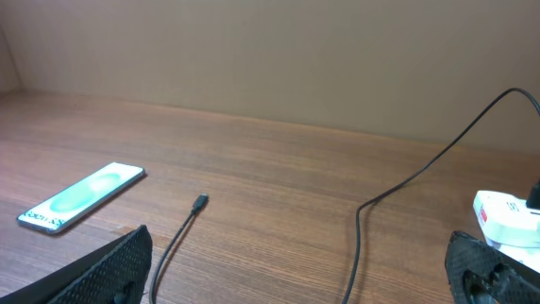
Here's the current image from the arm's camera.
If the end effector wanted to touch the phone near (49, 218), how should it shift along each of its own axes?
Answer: Left 12.0 inches, down 6.9 inches, forward 8.6 inches
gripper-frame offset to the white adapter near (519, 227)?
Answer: Right 8.7 inches, down 5.6 inches, forward 6.6 inches
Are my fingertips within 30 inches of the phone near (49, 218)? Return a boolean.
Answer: True
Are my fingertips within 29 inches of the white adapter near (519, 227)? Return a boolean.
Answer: True
